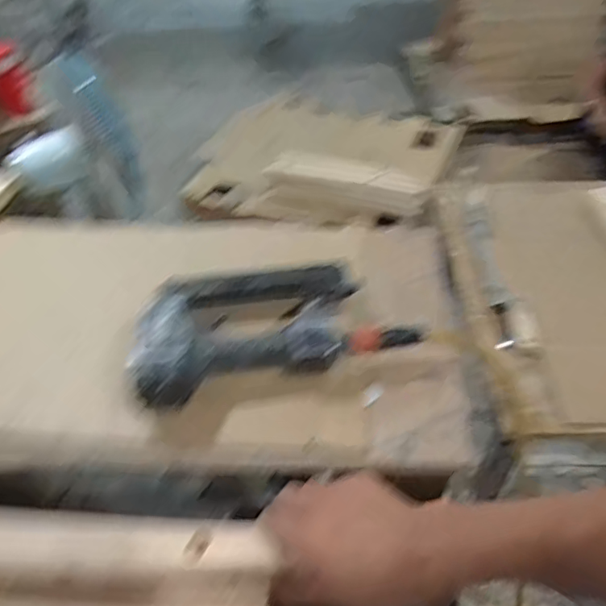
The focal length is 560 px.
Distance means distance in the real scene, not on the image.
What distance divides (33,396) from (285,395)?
0.812ft

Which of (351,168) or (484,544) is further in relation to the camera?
(351,168)

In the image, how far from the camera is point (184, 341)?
522mm

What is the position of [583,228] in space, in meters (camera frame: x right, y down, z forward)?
(0.530, -0.141, 1.066)

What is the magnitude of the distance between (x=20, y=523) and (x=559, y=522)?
454 mm

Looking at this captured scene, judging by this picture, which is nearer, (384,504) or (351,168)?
(384,504)

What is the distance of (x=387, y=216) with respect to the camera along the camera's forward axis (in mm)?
2196

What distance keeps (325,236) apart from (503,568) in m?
0.475

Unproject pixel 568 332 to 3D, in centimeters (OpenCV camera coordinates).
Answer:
(44.8, 5.0, 94.9)

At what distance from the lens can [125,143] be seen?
54.73 inches

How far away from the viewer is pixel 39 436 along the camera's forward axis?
0.530 m

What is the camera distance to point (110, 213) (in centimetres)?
151.8

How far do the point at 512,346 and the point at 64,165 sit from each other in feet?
3.799

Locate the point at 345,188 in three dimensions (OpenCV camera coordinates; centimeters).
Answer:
(16.5, -45.0, 220.0)

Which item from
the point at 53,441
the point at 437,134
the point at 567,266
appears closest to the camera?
the point at 53,441

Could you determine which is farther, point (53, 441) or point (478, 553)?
point (53, 441)

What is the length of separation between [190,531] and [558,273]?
828 millimetres

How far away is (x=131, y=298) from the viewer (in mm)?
640

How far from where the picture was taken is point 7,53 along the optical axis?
1809 mm

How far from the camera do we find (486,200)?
43.62 inches

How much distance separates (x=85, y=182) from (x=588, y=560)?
4.699 ft

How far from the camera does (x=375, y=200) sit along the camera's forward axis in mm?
2171

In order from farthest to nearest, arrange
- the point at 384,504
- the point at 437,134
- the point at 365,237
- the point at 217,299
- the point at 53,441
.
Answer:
the point at 437,134, the point at 365,237, the point at 217,299, the point at 53,441, the point at 384,504
